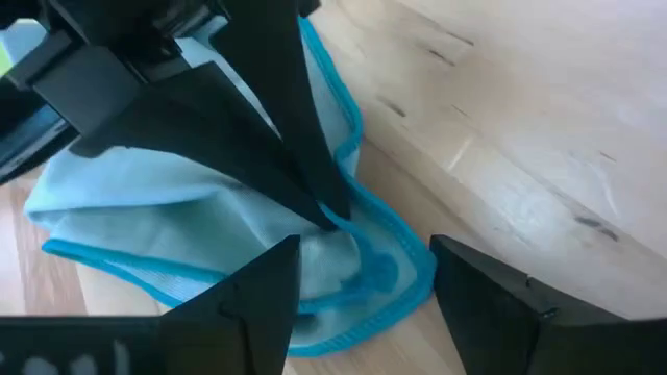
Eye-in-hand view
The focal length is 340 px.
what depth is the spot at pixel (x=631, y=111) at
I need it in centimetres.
9.1 cm.

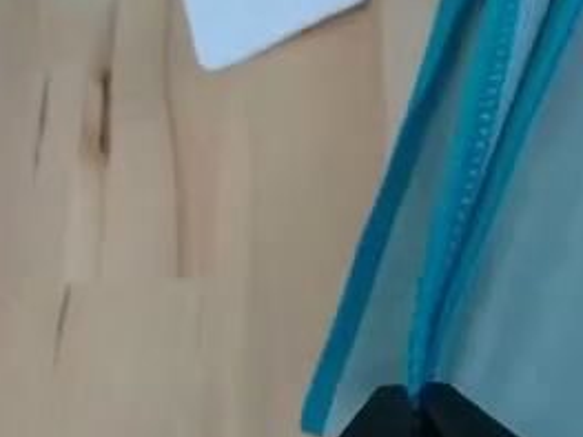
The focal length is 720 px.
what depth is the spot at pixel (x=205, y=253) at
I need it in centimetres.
18.0 cm.

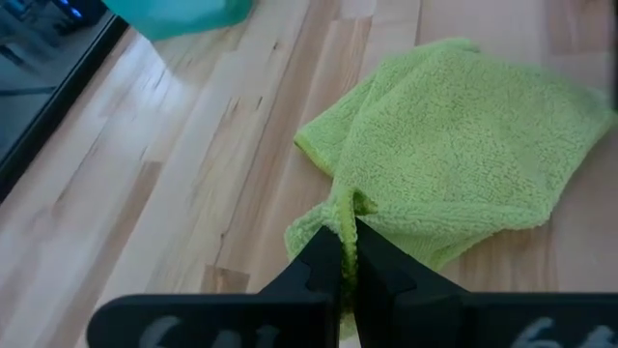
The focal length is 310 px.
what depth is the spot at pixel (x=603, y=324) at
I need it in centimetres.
3.5 cm.

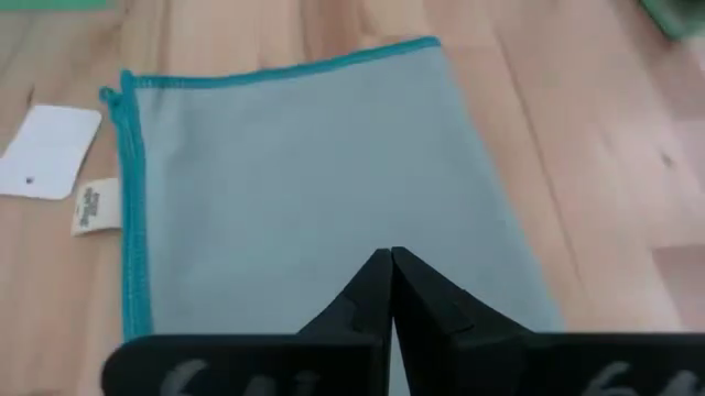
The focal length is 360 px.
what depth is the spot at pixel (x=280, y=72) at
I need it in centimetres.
19.7 cm.

